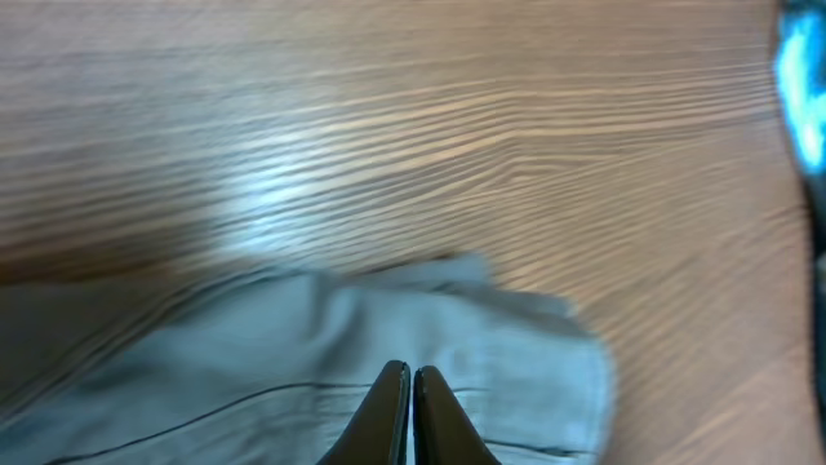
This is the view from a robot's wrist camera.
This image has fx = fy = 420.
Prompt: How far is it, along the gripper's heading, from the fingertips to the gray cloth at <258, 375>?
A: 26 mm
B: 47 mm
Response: B: 47 mm

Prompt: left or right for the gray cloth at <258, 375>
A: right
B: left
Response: B: left

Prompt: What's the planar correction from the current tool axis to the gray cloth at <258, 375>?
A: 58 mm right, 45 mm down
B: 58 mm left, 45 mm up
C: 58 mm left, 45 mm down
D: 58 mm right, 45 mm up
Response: C: 58 mm left, 45 mm down

